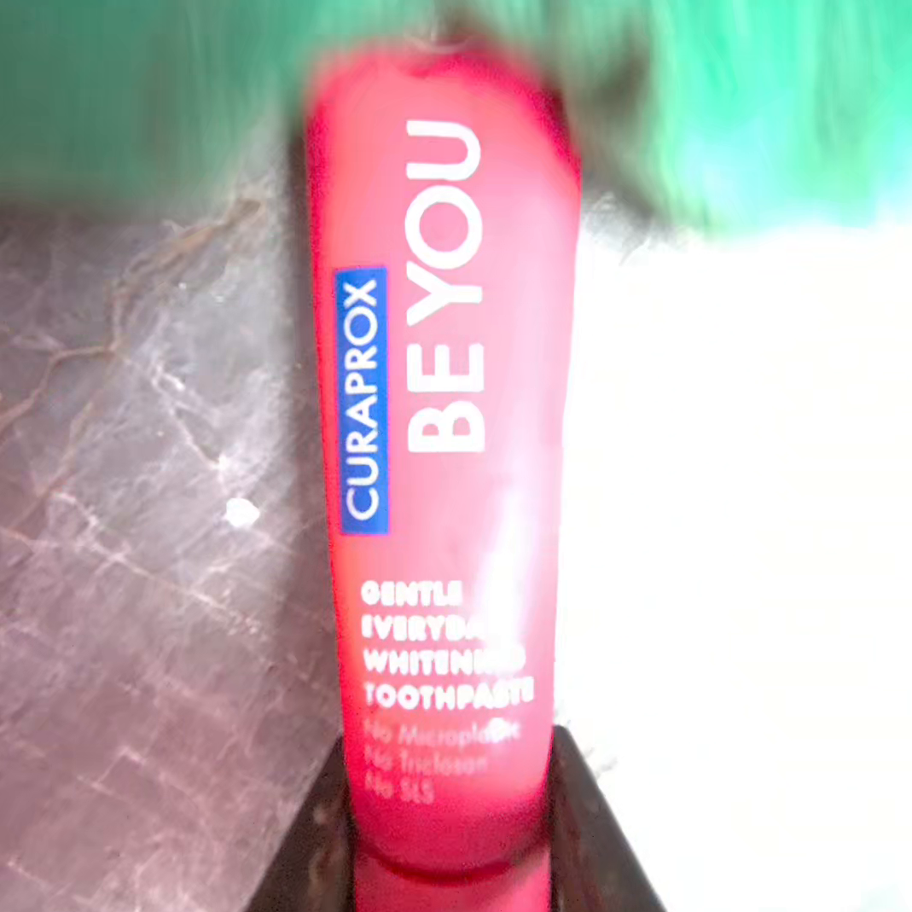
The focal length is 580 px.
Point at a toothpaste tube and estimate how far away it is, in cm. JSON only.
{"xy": [443, 457], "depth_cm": 7.2}
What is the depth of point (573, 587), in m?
0.098
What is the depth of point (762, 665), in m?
0.102
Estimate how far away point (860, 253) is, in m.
0.095
